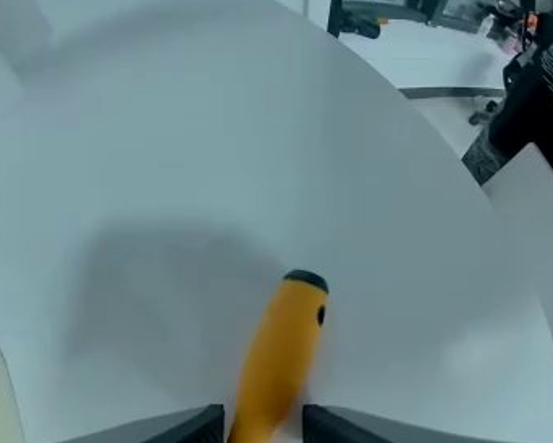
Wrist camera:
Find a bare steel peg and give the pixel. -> can't see any bare steel peg
Camera-to-point (238, 335) range? Answer in cm. Leave out the unit. -> 10.4
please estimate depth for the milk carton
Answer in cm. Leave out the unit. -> milk carton not visible
Point to a screwdriver, then give the depth in cm. -> (274, 361), 8.3 centimetres
